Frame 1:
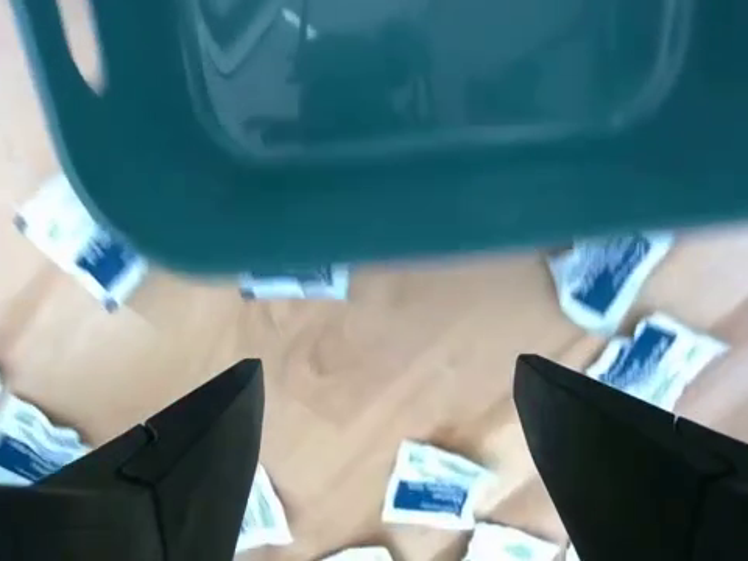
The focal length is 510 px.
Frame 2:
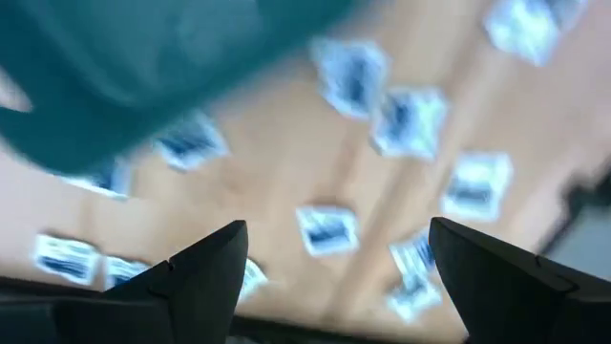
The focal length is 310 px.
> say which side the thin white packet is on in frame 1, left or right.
right
